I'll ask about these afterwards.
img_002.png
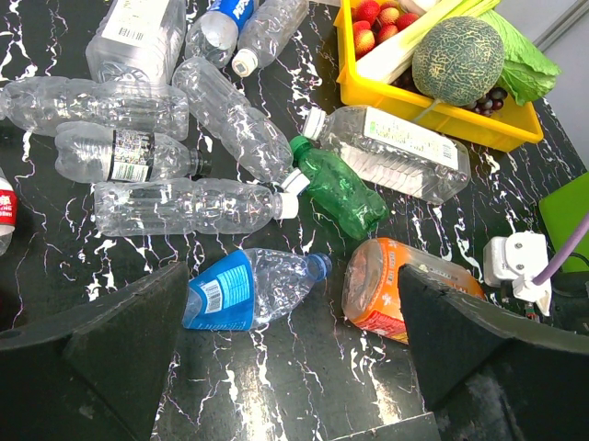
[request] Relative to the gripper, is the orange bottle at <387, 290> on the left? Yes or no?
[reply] No
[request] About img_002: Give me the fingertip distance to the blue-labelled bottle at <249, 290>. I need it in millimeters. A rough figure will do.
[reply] 211
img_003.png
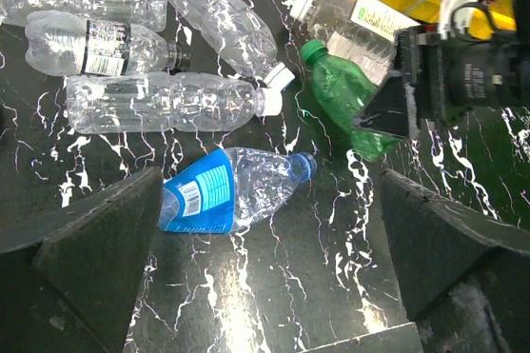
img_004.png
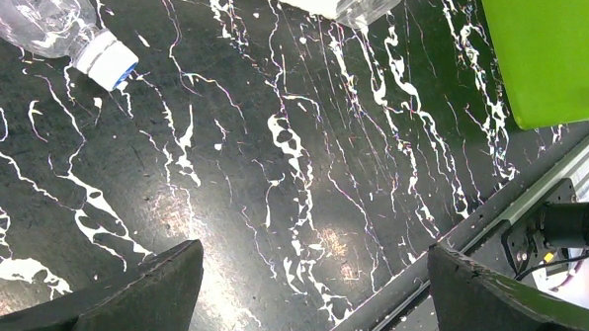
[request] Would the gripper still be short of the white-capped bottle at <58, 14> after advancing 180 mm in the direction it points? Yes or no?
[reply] No
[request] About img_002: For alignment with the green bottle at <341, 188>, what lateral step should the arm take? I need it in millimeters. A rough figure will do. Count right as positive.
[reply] 56
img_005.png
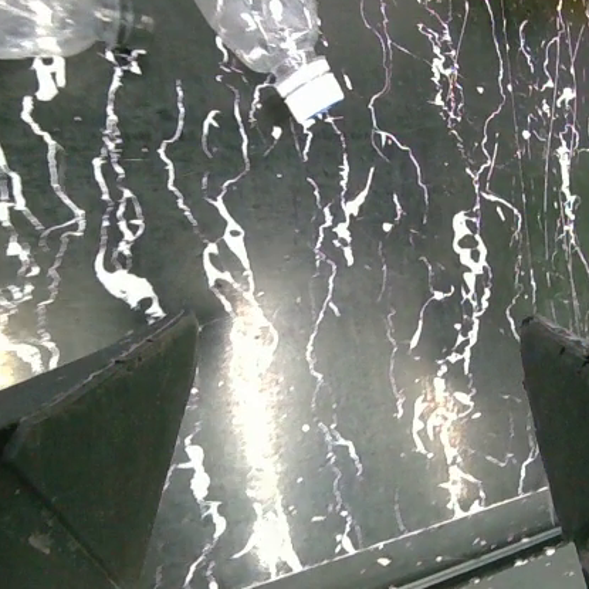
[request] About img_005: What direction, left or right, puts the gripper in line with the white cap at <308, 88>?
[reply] left
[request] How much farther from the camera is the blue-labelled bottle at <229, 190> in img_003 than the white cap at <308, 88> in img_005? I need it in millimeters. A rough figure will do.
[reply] 49
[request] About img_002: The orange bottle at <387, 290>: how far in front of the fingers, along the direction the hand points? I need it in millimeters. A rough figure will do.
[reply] 99
